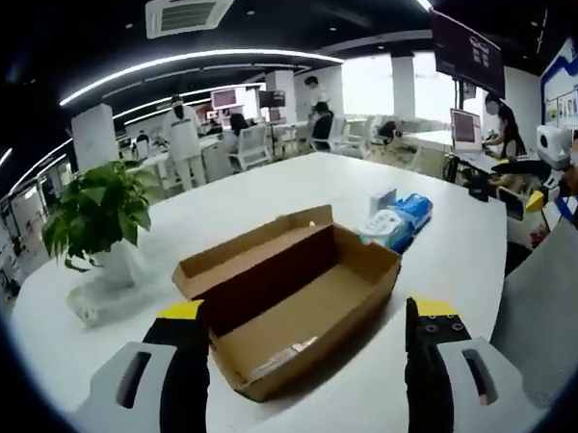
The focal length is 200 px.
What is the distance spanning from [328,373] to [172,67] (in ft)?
18.744

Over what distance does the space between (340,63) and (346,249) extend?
6.576 m

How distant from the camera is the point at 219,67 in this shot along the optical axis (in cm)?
420.3

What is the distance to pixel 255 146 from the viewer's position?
268.5 cm

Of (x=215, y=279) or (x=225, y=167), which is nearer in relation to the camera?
(x=215, y=279)

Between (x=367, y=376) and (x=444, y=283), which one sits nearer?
(x=367, y=376)

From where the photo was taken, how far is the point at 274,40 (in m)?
3.490

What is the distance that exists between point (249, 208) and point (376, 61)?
19.157ft

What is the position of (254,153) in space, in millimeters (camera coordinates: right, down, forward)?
(-477, -862, 2684)

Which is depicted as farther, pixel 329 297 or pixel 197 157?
pixel 197 157

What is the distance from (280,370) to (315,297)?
0.587ft

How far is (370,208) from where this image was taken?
1.788 ft

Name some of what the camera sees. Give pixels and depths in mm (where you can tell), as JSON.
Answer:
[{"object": "potted green plant", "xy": [94, 216]}, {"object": "open brown cardboard shoe box", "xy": [294, 297], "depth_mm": 343}]

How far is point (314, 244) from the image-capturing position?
1.205 ft

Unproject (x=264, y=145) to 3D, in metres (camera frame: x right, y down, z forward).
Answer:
(-0.362, -1.013, 2.796)

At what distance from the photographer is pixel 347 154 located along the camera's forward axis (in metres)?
2.391

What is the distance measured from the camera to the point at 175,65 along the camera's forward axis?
3.321 metres

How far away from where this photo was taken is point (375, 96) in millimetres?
4483
